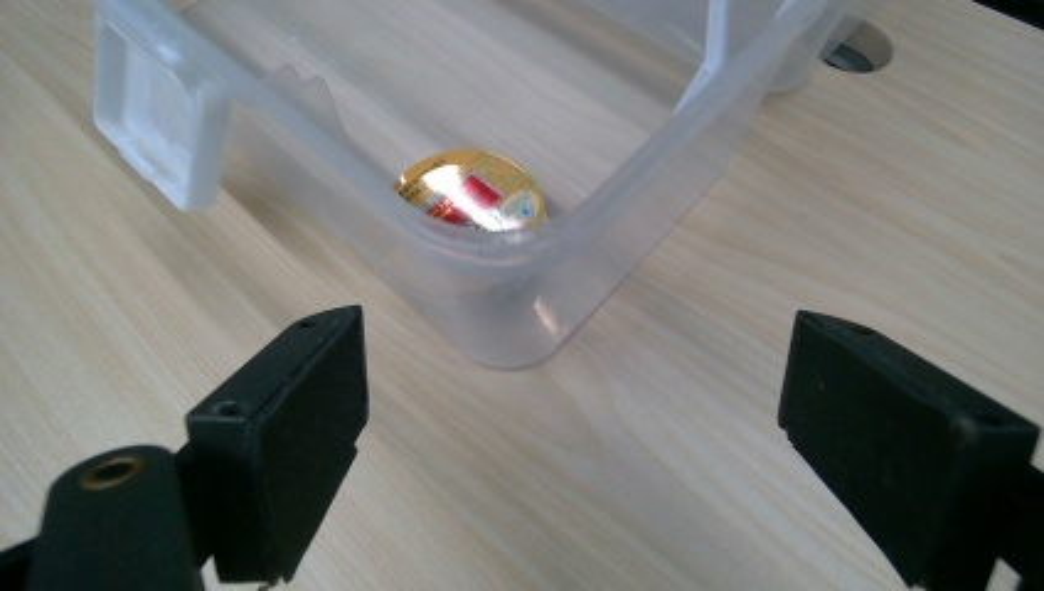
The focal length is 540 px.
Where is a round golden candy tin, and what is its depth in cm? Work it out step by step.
Location: (469, 188)
Edges: (404, 174), (542, 202)
Apparent span = √((542 - 404)² + (202 - 174)²) = 141 px
Physical span ≈ 6.4 cm
Distance from the camera = focal length × physical span / apparent span = 540 × 6.4 / 141 = 24.5 cm
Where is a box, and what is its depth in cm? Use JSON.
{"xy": [631, 89], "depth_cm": 29.1}
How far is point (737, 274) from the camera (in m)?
0.240
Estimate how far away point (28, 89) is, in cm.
29.3
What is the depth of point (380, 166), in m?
0.267
